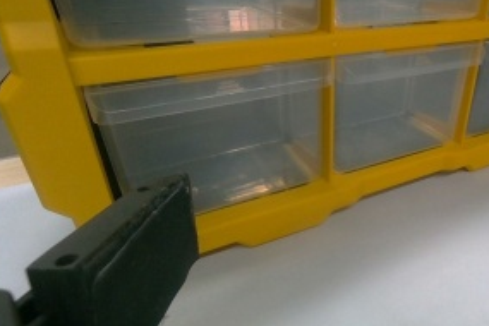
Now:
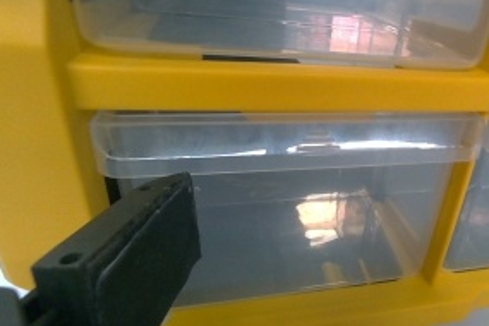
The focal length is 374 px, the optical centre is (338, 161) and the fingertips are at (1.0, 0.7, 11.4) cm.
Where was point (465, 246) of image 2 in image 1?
[345, 152]
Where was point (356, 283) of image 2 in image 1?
[278, 190]
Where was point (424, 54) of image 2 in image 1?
[290, 26]
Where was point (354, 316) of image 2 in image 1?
[280, 208]
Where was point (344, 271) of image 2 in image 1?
[268, 183]
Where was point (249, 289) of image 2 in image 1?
[205, 205]
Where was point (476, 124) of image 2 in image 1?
[326, 64]
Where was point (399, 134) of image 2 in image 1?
[280, 76]
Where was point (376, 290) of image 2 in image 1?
[293, 192]
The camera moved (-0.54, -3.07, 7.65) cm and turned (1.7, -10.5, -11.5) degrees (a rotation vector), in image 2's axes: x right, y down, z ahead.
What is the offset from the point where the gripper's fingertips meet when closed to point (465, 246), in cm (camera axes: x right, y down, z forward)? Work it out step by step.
In image 1: (345, 152)
Lens distortion: small
Corrected for the turn = (345, 152) rotated by (-1.7, 10.5, 11.5) degrees = (415, 172)
Disparity in y = 172 − 246 = -74 px
Pixels from centre = 172 − 161 = 11 px
Depth = (focal length × move down − pixels from centre × move ahead) ÷ disparity = (374 × (-3.07) − 11 × 7.65) ÷ (-74) = (-1148.18 − 84.15) ÷ (-74) = -1232.33 ÷ (-74) = 16.7 cm
Right of the camera = (x − centre x) × depth ÷ focal length = (465 − 338) × 16.7 ÷ 374 = 5.7 cm
Down from the camera = (y − centre y) × depth ÷ focal length = (246 − 161) × 16.7 ÷ 374 = 3.8 cm
Offset = (right, down, depth) − fingertips = (5.7, 3.8, 16.7) − (1.0, 0.7, 11.4) = (4.7, 3.1, 5.3) cm
Would the fingertips close on that exact spot? no
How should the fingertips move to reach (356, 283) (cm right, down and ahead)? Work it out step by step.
In image 1: (278, 190)
Lens distortion: small
Corrected for the turn = (278, 190) rotated by (-1.7, 10.5, 11.5) degrees = (341, 195)
Disparity in y = 195 − 283 = -88 px
Pixels from centre = 195 − 161 = 34 px
Depth = (focal length × move down − pixels from centre × move ahead) ÷ disparity = (374 × (-3.07) − 34 × 7.65) ÷ (-88) = (-1148.18 − 260.1) ÷ (-88) = -1408.28 ÷ (-88) = 16.0 cm
Right of the camera = (x − centre x) × depth ÷ focal length = (356 − 338) × 16.0 ÷ 374 = 0.8 cm
Down from the camera = (y − centre y) × depth ÷ focal length = (283 − 161) × 16.0 ÷ 374 = 5.2 cm
Offset = (right, down, depth) − fingertips = (0.8, 5.2, 16.0) − (1.0, 0.7, 11.4) = (-0.2, 4.5, 4.6) cm
Would the fingertips close on that exact spot? no
